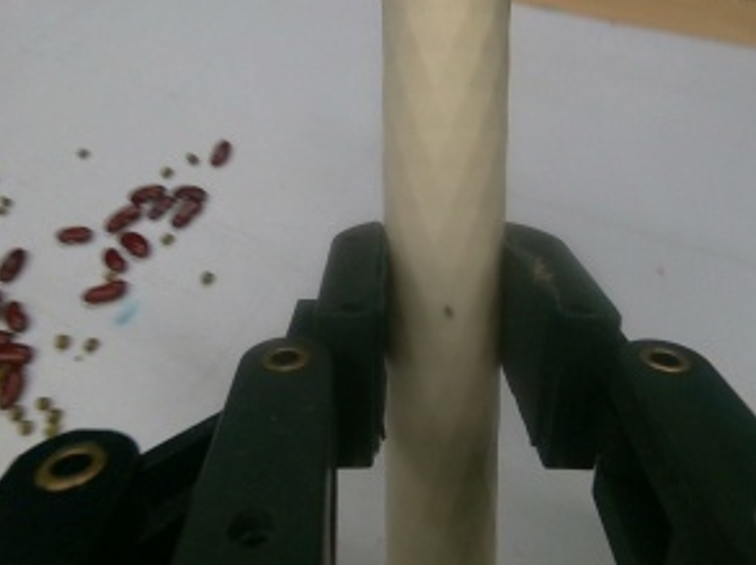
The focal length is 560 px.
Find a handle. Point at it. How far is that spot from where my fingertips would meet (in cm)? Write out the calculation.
Where the fingertips would meet: pixel (440, 287), depth ~ 11.2 cm
Handle: pixel (445, 267), depth ~ 9.0 cm
Forward = object depth - fingertip depth = 9.0 - 11.2 = -2.2 cm
Right of the fingertips ~ -0.1 cm
Down from the fingertips ~ -0.5 cm
Distance = sqrt(forward**2 + right**2 + down**2) = sqrt((-2.2)**2 + (-0.1)**2 + (-0.5)**2) = 2.3 cm
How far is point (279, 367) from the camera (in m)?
0.071
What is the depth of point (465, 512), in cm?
9.5
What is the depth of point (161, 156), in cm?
27.3
